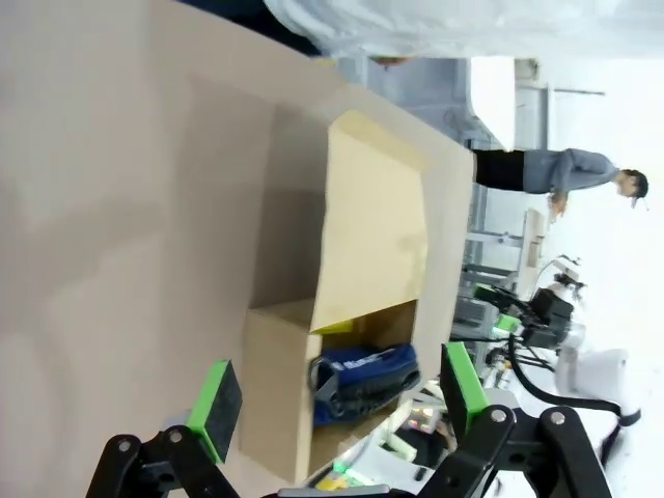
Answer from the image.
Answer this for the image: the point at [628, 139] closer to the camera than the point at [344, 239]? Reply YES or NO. NO
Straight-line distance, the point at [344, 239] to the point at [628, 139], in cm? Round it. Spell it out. Three hundred ninety-seven centimetres
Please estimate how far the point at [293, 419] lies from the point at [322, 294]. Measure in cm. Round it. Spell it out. Thirteen centimetres
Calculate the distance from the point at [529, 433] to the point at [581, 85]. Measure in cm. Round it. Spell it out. Four hundred fifteen centimetres
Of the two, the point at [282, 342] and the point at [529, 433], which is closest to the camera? The point at [529, 433]
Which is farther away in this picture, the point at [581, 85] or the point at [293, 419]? The point at [581, 85]
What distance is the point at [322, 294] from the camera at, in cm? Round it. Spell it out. Thirty-two centimetres
